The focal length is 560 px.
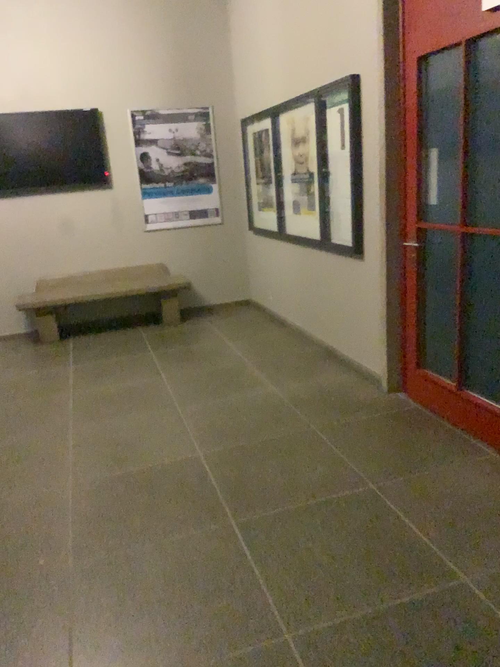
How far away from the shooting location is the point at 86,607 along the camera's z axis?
6.67 ft

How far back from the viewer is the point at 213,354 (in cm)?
469

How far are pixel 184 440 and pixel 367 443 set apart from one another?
3.40 feet

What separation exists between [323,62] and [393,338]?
1968 mm

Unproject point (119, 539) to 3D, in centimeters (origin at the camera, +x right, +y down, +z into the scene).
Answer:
(-55, 91, 239)

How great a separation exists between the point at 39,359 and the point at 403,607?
397 cm

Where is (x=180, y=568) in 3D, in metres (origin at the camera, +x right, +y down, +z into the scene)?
(-0.27, 0.95, 2.19)

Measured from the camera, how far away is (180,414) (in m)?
3.61

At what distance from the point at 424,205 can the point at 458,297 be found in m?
0.62

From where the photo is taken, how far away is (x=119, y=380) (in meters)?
4.29

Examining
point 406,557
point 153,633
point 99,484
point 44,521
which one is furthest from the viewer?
point 99,484

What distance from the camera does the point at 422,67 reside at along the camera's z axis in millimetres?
3244

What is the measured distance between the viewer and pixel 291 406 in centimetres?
359

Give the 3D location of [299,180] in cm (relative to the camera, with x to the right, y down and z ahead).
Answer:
(41, -119, 456)

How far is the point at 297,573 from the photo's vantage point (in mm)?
2104

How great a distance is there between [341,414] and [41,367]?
8.89ft

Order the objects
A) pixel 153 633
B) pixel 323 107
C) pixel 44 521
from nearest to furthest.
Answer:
pixel 153 633
pixel 44 521
pixel 323 107

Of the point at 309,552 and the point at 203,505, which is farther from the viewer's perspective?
the point at 203,505

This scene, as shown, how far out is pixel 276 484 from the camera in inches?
107

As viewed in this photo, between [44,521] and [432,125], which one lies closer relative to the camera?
[44,521]

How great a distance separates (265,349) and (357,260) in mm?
1240

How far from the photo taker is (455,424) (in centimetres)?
311

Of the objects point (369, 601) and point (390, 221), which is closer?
point (369, 601)
